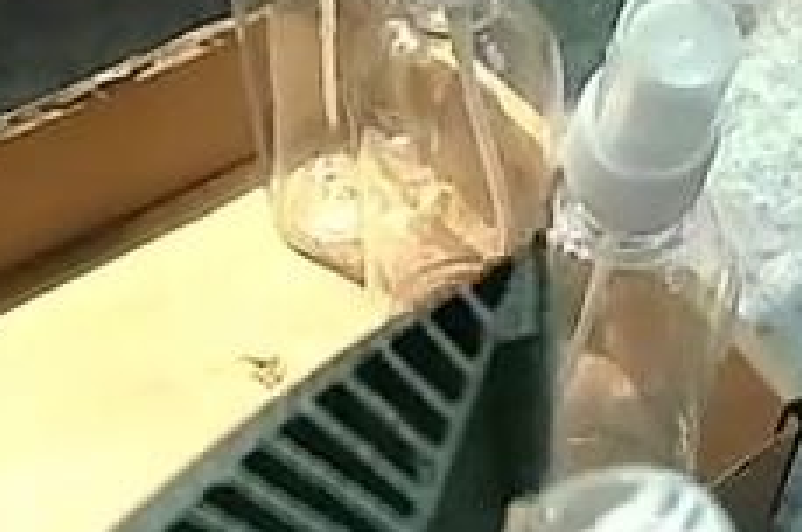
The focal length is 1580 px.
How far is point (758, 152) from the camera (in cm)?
39.6
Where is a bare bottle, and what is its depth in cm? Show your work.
Location: (646, 260)
Opposite edges: (551, 225), (723, 225)
Size in pixels = 723 - 551 = 172 px
True size ≈ 2.9 cm
Distance from the camera = focal length × true size / size in pixels = 1580 × 2.9 / 172 = 26.6 cm
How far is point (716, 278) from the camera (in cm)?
26.7
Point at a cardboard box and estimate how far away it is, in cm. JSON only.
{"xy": [8, 330], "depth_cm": 34.7}
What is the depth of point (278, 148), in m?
0.355
